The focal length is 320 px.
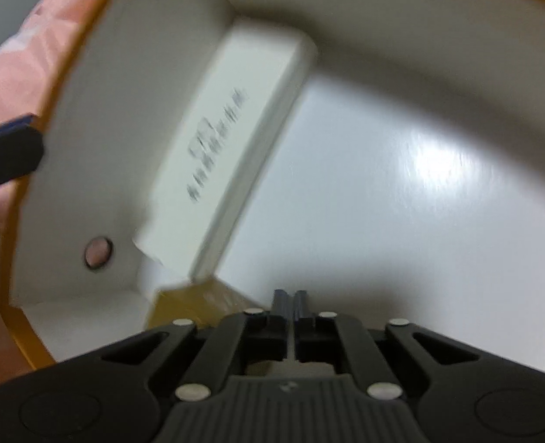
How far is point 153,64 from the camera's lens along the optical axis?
13.2 cm

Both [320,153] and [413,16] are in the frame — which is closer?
[413,16]

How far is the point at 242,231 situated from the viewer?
199mm

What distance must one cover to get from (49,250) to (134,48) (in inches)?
4.01

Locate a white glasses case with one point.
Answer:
(225, 163)

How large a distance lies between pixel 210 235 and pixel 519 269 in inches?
6.94

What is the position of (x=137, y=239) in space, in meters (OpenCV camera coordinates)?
(-0.084, 0.011, 0.191)

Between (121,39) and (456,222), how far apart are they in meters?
0.18

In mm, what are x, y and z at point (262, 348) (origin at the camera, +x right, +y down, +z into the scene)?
(-3, 37, 90)

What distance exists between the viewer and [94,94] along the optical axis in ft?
0.37

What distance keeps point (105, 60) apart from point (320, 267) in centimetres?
15.2

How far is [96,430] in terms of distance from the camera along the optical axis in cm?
4.3

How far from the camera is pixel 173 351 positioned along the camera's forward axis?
7.2cm

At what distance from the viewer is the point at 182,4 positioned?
12.6 centimetres

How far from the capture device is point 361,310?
0.576 feet

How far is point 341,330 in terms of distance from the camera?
0.279ft

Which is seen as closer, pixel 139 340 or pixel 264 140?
pixel 139 340

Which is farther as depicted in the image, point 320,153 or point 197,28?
point 320,153
